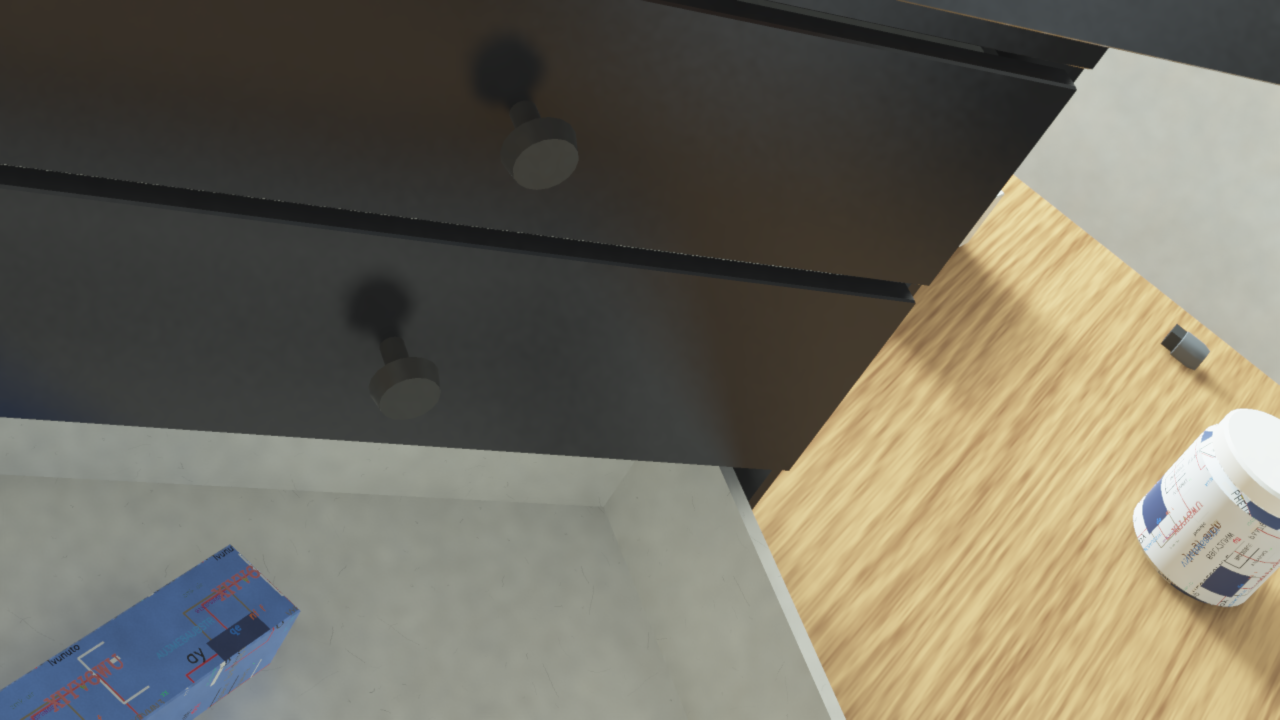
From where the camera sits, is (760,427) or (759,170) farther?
(760,427)

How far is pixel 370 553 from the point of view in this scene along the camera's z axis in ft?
3.320

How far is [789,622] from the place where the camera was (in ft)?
3.192

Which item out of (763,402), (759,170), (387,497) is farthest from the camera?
(387,497)

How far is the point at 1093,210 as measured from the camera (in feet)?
6.035

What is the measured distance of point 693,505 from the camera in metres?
1.043

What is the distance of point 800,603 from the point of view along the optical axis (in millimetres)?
1143

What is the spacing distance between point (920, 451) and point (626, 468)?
0.264 meters

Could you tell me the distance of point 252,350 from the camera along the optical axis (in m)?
0.818

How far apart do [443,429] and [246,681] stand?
0.144 m

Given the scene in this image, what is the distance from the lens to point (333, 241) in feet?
2.585

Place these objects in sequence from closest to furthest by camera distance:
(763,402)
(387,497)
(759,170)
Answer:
(759,170) → (763,402) → (387,497)

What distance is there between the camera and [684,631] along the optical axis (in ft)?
3.414

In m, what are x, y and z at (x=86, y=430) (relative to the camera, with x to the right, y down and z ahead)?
(-0.240, 0.031, 0.939)

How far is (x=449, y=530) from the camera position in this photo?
1.047 metres

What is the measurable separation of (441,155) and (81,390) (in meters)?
0.163

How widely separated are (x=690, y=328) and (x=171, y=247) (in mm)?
229

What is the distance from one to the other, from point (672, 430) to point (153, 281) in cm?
26.1

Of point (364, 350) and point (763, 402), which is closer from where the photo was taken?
point (364, 350)

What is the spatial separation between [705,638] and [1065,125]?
3.025 ft

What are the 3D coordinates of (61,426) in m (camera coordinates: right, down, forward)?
(-0.249, 0.029, 0.932)

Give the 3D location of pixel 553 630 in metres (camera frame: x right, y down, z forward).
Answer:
(-0.041, 0.129, 1.032)
